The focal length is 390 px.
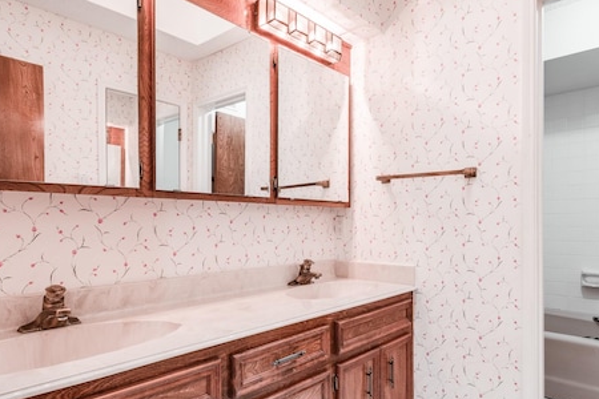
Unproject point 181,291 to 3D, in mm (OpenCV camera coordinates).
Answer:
(-482, 391, 1674)

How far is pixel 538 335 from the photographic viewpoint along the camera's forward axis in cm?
153

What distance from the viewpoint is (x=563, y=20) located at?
2367mm

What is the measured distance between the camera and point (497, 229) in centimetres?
168

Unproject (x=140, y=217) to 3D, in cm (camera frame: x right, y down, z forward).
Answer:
(-61, 8, 161)

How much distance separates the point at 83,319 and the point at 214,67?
43.5 inches

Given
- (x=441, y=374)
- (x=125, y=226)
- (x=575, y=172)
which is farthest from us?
(x=575, y=172)

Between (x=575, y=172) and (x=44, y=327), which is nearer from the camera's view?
(x=44, y=327)

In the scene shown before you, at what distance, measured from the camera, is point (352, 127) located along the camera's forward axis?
2350 millimetres

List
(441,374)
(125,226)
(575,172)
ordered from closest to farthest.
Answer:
(125,226) < (441,374) < (575,172)

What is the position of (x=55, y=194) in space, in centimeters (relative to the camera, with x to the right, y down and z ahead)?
(-81, -1, 143)

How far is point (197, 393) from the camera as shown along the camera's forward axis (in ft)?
3.68

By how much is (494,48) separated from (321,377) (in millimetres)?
1624

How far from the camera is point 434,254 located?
1912mm

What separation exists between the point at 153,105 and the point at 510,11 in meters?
1.57

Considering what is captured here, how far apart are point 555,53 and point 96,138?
2650 millimetres

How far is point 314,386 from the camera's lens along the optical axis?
56.9 inches

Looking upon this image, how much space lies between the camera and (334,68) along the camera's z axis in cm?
228

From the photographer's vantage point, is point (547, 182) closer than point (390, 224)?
No

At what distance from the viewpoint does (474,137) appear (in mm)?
1776

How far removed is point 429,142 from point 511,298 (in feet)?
2.83

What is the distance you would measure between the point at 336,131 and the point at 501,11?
3.31 feet

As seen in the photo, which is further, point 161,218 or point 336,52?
point 336,52
